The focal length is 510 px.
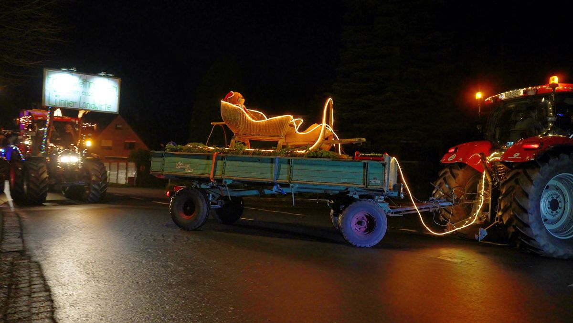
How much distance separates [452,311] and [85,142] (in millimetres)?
15823

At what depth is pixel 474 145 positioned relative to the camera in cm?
1017

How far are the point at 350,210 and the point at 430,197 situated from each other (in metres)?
2.16

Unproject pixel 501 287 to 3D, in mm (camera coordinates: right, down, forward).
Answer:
(2673, 1570, 6293)

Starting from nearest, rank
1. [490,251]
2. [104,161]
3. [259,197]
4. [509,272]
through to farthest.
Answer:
[509,272] → [490,251] → [259,197] → [104,161]

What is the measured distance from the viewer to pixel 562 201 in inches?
343

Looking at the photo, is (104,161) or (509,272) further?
(104,161)

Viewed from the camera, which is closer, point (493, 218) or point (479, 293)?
point (479, 293)

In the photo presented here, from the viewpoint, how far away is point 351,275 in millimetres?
6789

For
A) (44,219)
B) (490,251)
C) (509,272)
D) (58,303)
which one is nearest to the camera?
(58,303)

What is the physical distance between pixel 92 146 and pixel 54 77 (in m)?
6.36

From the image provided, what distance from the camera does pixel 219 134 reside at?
37.9 meters

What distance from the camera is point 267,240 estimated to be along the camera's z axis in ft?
30.8

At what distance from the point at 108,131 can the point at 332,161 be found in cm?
5501

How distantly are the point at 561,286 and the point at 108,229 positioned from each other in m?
8.16

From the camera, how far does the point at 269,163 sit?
30.2 ft

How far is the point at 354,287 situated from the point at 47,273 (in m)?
3.97

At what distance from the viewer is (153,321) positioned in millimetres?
4949

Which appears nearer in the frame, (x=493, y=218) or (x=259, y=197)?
(x=493, y=218)

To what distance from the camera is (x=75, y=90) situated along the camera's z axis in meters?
24.2

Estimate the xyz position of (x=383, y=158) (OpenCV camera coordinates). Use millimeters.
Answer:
(1642, -56, 8539)

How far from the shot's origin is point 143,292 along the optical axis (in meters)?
5.88

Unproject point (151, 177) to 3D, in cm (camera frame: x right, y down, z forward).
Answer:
(-933, 109, 3494)
